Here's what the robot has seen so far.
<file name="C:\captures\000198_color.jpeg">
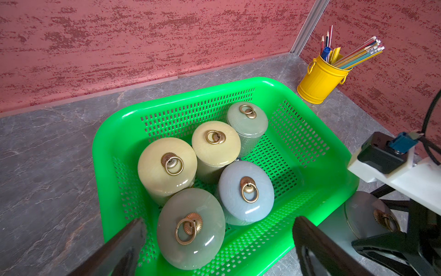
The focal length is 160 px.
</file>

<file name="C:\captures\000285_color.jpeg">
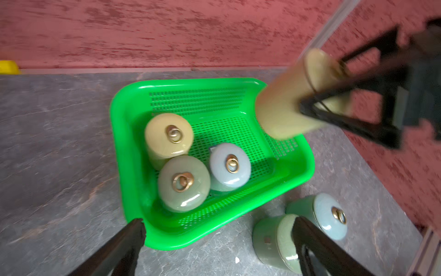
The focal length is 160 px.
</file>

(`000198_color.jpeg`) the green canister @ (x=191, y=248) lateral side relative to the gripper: left
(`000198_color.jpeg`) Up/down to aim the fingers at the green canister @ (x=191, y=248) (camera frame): down
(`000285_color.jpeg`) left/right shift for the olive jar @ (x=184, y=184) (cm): left by 5.2
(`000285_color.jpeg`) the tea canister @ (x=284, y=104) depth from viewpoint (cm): 18.8
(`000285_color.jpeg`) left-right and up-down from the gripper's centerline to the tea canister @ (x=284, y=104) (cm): right by 7.9 / up by 3.6
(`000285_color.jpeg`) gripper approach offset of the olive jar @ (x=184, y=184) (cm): 11.3
